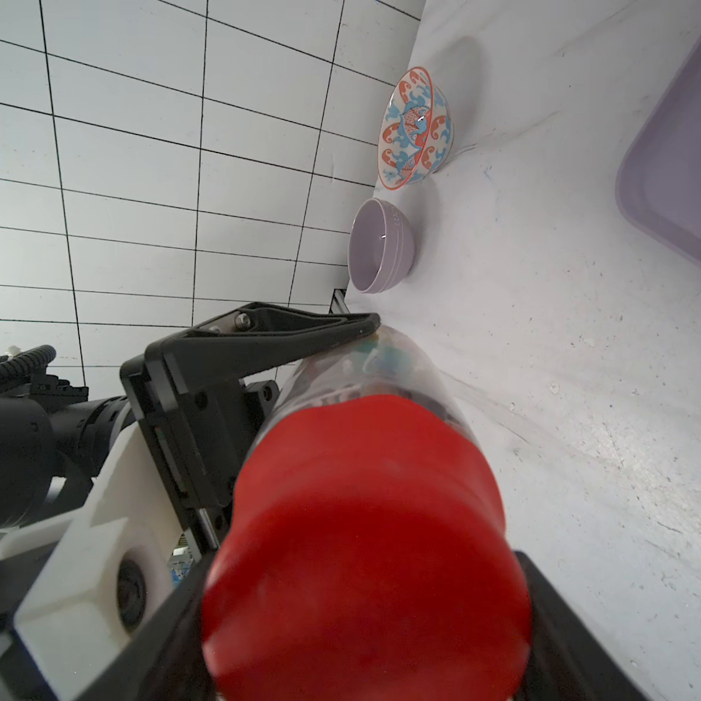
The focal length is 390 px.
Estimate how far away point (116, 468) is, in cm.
14.0
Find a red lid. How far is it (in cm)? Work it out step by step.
Position in the image: (365, 592)
Endpoints: (221, 547), (509, 547)
Size in pixels = 509 - 221 = 288 px
Real size ≈ 5.1 cm
Distance = focal length × real size / size in pixels = 390 × 5.1 / 288 = 6.9 cm
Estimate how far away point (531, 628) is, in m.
0.078
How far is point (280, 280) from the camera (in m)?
0.714
